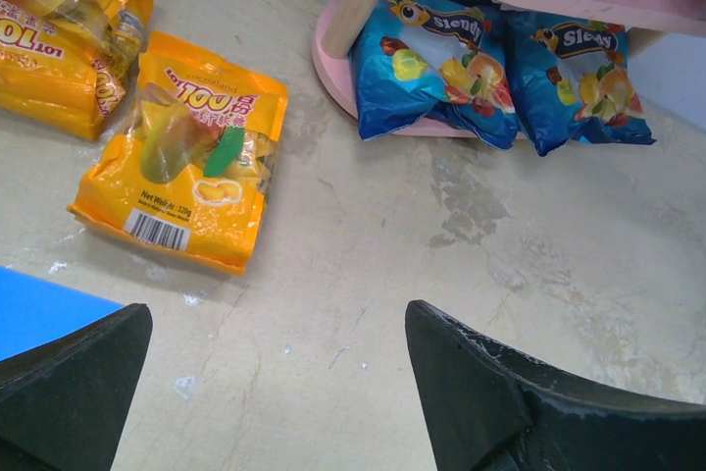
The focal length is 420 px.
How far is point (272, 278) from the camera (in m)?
0.367
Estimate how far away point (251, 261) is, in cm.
36.5
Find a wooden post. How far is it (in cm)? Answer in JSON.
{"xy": [344, 41], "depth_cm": 40.4}
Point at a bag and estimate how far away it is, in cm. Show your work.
Position in the image: (171, 193)
Edges: (125, 129), (267, 186)
Apparent size = sqrt((267 - 125)**2 + (186 - 129)**2) = 153 px
Actual size ~ 10.8 cm
Distance from the camera = focal length * actual size / apparent size = 420 * 10.8 / 153 = 29.6 cm
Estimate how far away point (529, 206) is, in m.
0.482
